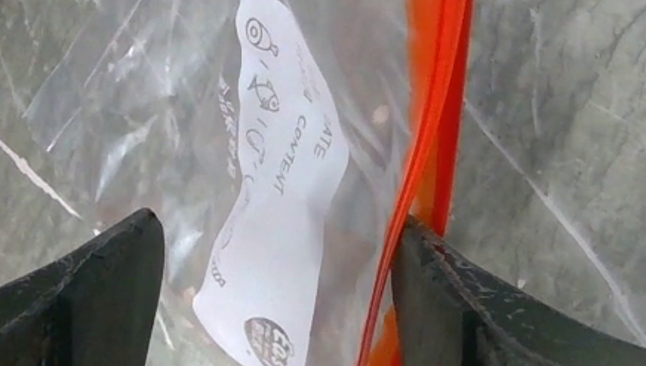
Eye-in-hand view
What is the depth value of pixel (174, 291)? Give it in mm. 277 mm.
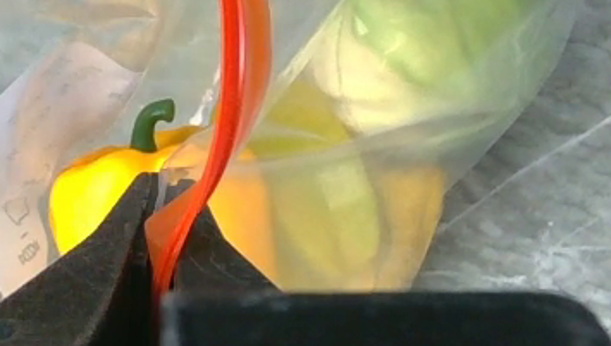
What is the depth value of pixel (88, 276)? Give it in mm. 93 mm.
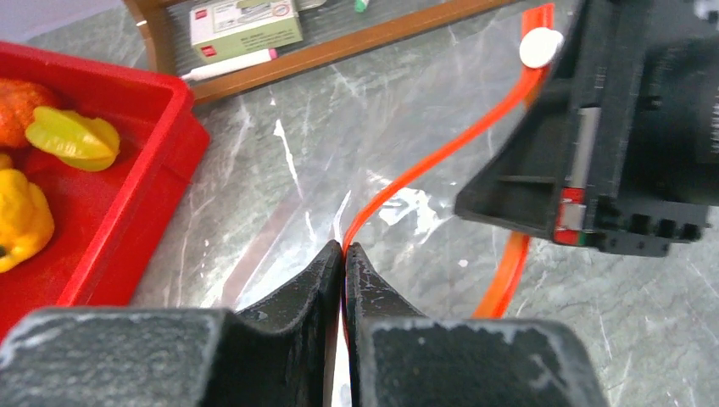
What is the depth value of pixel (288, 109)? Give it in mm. 394 mm.
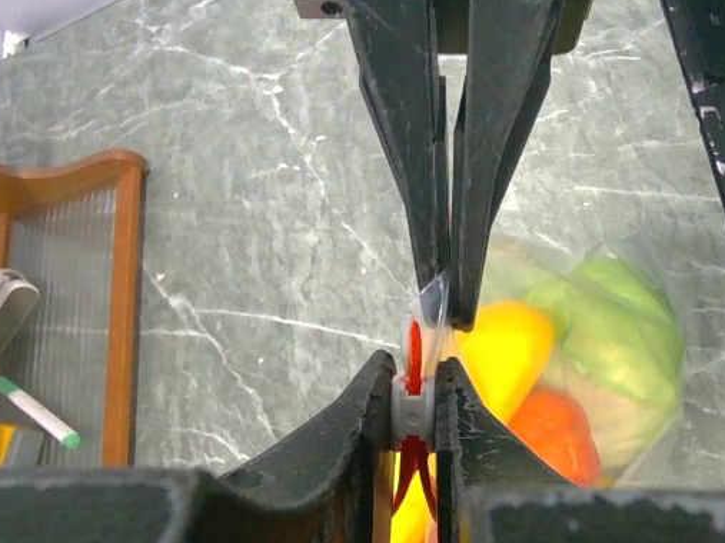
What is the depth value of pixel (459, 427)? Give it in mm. 96 mm.
